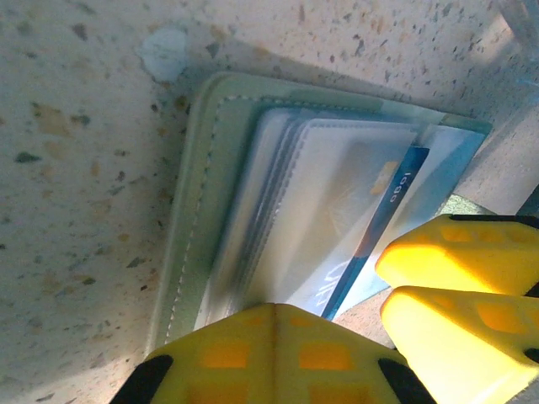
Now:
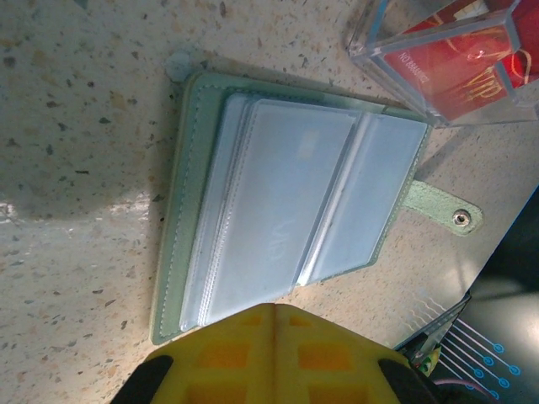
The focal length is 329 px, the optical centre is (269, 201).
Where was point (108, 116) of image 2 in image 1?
[33, 149]
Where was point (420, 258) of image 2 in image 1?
hidden
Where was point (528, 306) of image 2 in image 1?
hidden
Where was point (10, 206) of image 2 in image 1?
out of view
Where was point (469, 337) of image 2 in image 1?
hidden
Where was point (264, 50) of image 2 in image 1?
[308, 26]
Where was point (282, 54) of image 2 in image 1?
[332, 34]
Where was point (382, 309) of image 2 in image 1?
hidden
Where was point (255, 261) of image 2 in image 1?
hidden
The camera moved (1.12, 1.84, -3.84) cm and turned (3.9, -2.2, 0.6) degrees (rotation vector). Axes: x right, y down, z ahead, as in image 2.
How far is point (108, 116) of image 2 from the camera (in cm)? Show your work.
Match in image 1: (33, 149)
Lens distortion: small
Without the rotation = (33, 149) rotated by (-3.9, 2.2, -0.6) degrees = (53, 175)
Parallax in y = 175 - 116 = 59 px
Pixels from centre = 175 - 201 = -26 px
Depth = (focal length × move down - pixels from centre × move ahead) / parallax = (329 × 1.84 - (-26) × (-3.84)) / 59 = (605.36 - 99.84) / 59 = 505.52 / 59 = 8.6 cm
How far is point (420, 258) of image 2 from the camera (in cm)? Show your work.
Match in image 1: hidden, so can't triangulate
Depth ≈ 32.2 cm
